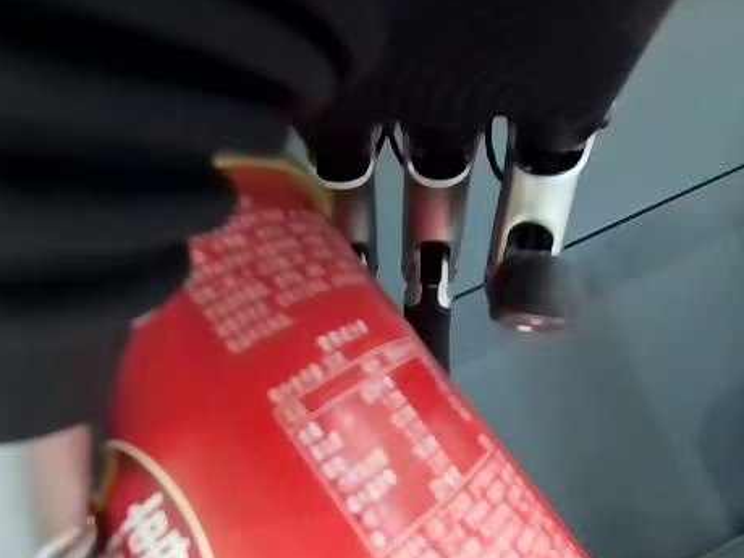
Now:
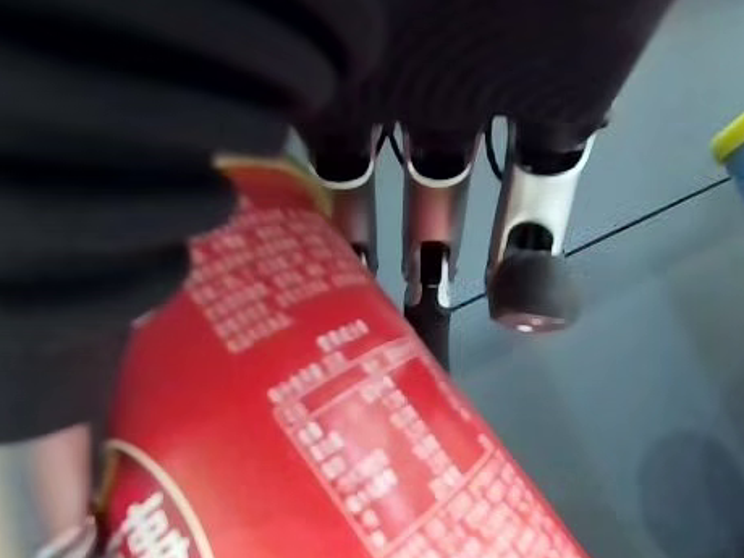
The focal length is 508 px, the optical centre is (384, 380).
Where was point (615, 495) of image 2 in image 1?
[676, 441]
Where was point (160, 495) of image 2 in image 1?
moved
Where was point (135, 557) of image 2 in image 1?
on the gripper
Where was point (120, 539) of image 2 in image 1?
on the gripper
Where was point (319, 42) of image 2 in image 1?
on the gripper
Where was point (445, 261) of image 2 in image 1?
on the gripper
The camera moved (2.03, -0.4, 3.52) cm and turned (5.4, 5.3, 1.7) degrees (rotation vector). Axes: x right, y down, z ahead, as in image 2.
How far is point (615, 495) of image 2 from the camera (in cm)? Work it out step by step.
Match in image 1: (676, 441)
Lens distortion: small
With the camera's turn undone = (676, 441) rotated by (-5.4, -5.3, -1.7) degrees = (622, 478)
Parallax in y = 478 - 495 = -17 px
Pixels from centre = 478 - 380 = 98 px
Depth = (focal length × move down - pixels from centre × move ahead) / parallax = (508 × (-0.4) - 98 × 3.52) / (-17) = (-203.2 - 344.96) / (-17) = -548.16 / (-17) = 32.2 cm
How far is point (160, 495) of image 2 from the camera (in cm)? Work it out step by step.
Match in image 1: it moved, so can't triangulate
Depth by eye ≈ 8.0 cm
